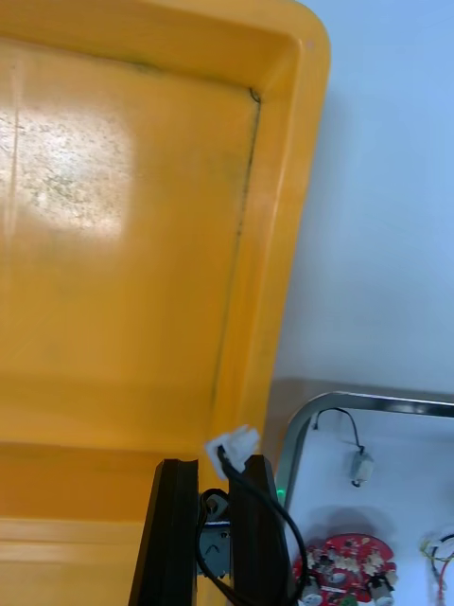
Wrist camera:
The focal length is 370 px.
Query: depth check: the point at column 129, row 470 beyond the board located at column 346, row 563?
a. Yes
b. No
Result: b. No
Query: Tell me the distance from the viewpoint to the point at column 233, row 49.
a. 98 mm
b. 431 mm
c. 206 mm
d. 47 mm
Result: c. 206 mm
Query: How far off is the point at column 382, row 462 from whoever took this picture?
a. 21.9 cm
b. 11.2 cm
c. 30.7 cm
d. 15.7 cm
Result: c. 30.7 cm
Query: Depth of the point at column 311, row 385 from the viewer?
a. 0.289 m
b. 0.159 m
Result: a. 0.289 m
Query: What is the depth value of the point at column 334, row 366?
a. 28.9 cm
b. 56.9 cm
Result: a. 28.9 cm
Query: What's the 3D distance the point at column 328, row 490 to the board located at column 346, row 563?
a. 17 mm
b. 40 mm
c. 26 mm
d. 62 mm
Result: d. 62 mm
